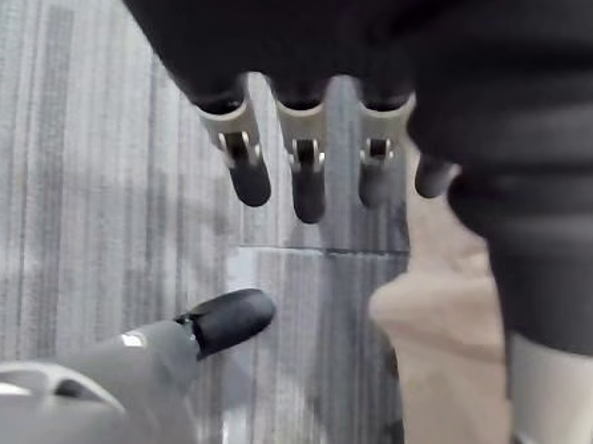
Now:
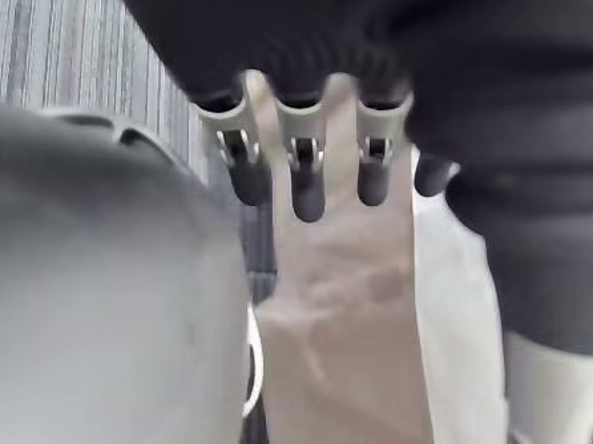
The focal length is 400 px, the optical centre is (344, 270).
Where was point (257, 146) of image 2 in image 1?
on the gripper
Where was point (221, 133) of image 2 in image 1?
on the gripper
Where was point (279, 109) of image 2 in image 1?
on the gripper
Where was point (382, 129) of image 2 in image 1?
on the gripper
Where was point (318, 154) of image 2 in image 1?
on the gripper
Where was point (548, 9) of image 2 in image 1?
on the gripper
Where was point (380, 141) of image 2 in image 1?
on the gripper
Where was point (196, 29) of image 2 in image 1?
on the gripper
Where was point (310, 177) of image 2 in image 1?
on the gripper
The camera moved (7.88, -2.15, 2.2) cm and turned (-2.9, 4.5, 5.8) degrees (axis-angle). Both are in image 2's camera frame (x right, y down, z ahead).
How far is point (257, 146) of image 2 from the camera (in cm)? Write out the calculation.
In image 1: it moves with the camera, so can't triangulate
Estimated depth ~ 13.2 cm
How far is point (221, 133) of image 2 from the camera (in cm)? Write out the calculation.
In image 1: it moves with the camera, so can't triangulate
Estimated depth ~ 11.6 cm
